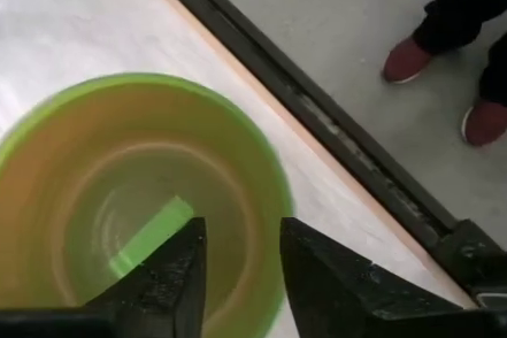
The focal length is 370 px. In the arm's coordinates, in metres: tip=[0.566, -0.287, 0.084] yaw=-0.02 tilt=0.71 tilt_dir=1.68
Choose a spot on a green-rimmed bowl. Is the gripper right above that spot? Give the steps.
Green-rimmed bowl: pixel (120, 200)
Going straight down, the gripper lands at: (247, 256)
Gap right in the picture ≈ -0.054 m
Gap up in the picture ≈ 0.024 m
Picture right, in the arm's axes = (cos(yaw), sin(yaw)) = (cos(-0.02), sin(-0.02)) = (1.000, -0.020)
Picture up, in the arm's axes = (-sin(yaw), cos(yaw)) = (0.020, 1.000)
Move = gap right × picture right + gap up × picture up = -0.054 × (1.000, -0.020) + 0.024 × (0.020, 1.000) = (-0.054, 0.025) m
Goal = tip + move = (0.566, -0.287) + (-0.054, 0.025) = (0.512, -0.262) m
Length of the move = √((-0.054)² + 0.025²) = 0.060 m
Lined up (within 0.02 m)? 0.060 ≥ 0.02, so no
